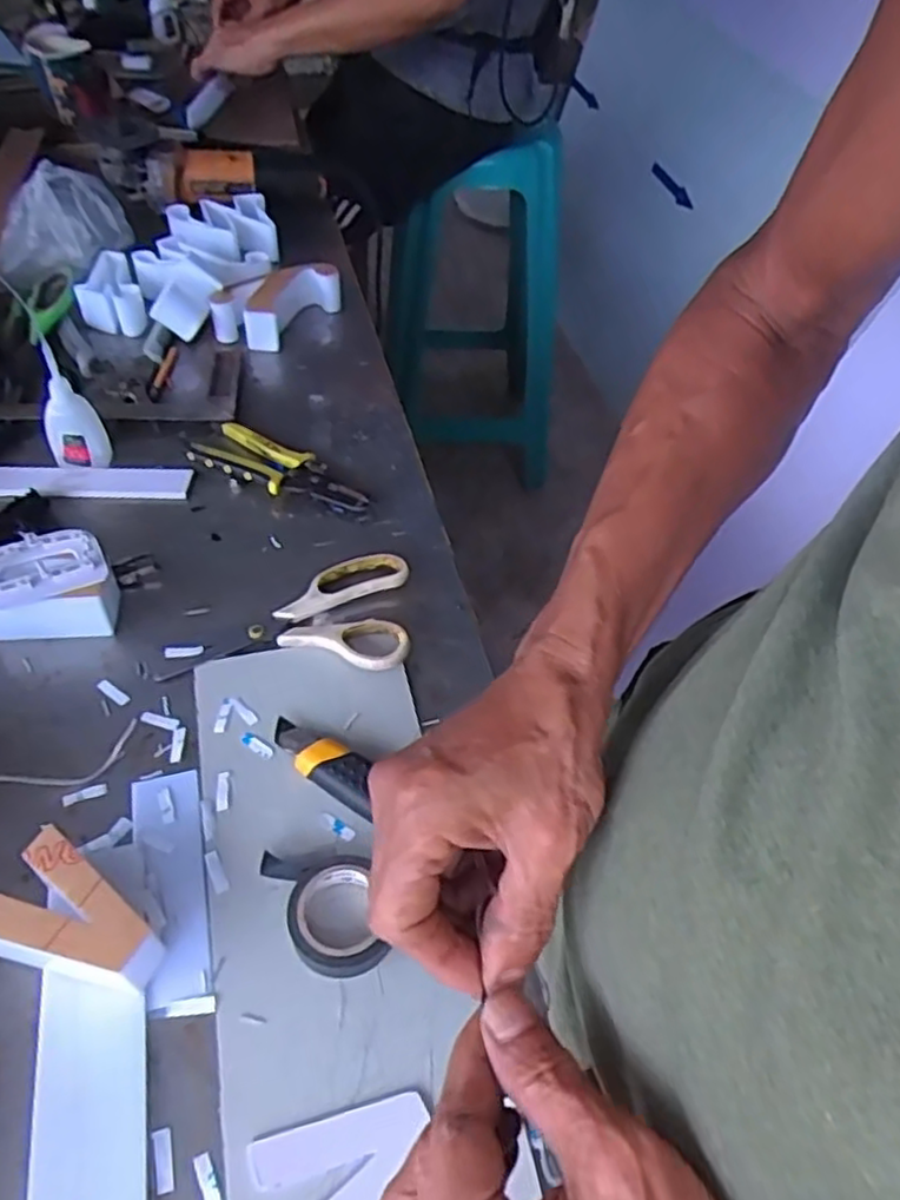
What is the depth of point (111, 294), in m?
0.788
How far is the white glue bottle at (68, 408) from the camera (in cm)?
63.8
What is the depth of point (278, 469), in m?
0.656
